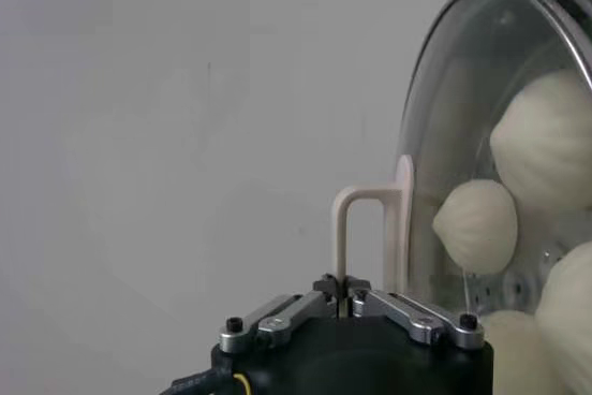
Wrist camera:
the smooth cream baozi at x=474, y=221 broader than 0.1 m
No

